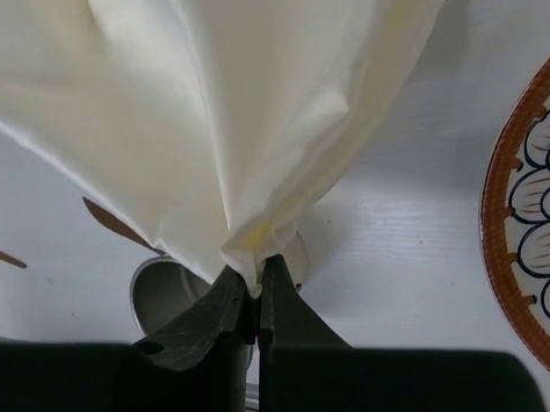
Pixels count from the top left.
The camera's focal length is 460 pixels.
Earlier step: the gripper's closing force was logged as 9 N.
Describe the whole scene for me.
A dark gripper is pinching a piece of cream-coloured cloth above a white surface. Near the gripper is a grey metal-looking container, with brown-handled items to the left. On the right is part of a round item with an orange-brown rim and dark curved patterns on a pale background.
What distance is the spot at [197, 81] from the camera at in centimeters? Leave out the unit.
19.7
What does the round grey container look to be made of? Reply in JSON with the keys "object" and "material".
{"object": "round grey container", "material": "metal"}
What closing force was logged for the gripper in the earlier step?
9 N
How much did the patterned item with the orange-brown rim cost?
A photo can't show what it cost, so I can't tell.
